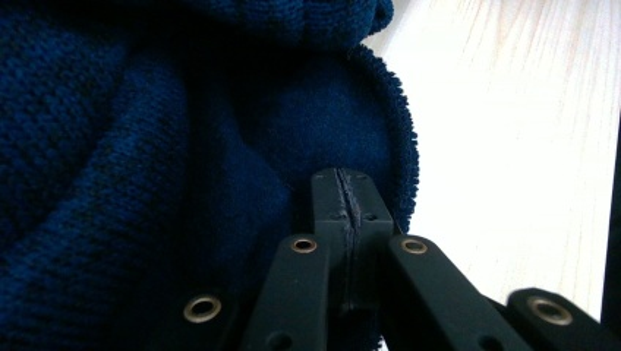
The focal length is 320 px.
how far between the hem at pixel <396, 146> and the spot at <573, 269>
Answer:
approximately 0.09 meters
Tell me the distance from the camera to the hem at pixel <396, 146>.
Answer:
approximately 0.11 meters
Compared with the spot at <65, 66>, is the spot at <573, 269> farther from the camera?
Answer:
yes
